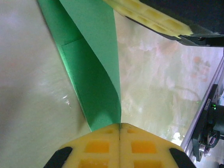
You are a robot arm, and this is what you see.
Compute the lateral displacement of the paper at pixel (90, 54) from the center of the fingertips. From here, 1.7 cm to the left.
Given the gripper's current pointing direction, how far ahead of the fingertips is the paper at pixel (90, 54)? Close to 1.2 cm.
